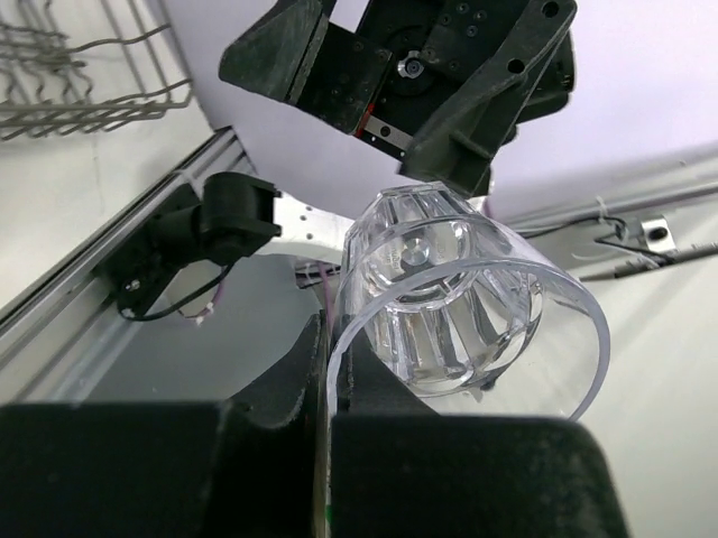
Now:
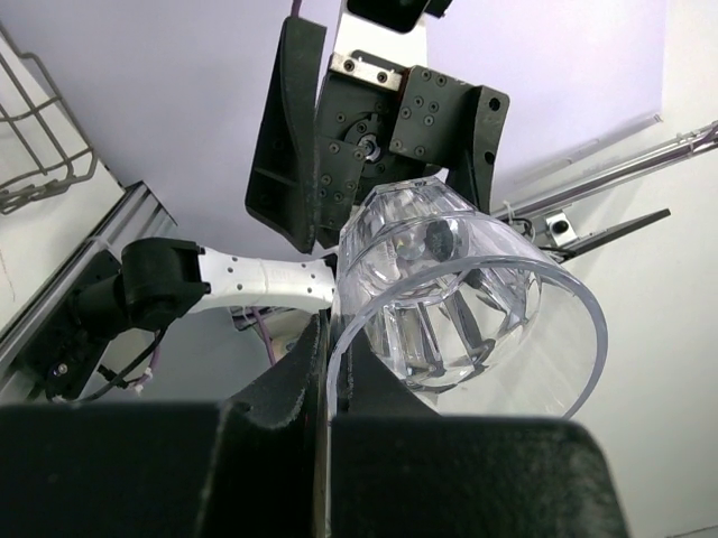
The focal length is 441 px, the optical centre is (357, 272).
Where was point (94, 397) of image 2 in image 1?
[159, 316]
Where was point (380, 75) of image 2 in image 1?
out of view
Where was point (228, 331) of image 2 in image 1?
[289, 286]
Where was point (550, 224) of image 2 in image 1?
[646, 229]
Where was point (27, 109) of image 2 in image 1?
[139, 34]
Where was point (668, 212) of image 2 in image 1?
out of view
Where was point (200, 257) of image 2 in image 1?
[276, 200]
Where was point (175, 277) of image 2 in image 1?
[250, 214]
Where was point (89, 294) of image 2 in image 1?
[168, 220]
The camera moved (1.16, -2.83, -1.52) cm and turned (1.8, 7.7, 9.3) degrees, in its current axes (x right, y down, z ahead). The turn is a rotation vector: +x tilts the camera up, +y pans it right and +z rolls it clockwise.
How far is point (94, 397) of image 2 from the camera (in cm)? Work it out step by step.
Same point in image 1: (159, 316)
Lens distortion: small
Corrected for the turn = (159, 316) rotated by (-1.8, -7.7, -9.3) degrees = (94, 373)
Shift in y = 373 - 397 = -24 px
Pixels from centre = 373 - 272 = 101 px
Depth = (focal length * move down - pixels from centre * move ahead) / shift = (441 * (-2.83) - 101 * (-1.52)) / (-24) = (-1248.03 - (-153.52)) / (-24) = -1094.51 / (-24) = 45.6 cm
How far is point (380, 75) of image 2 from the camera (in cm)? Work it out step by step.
Same point in image 1: out of view, so can't triangulate
Depth by eye ~ 23.6 cm
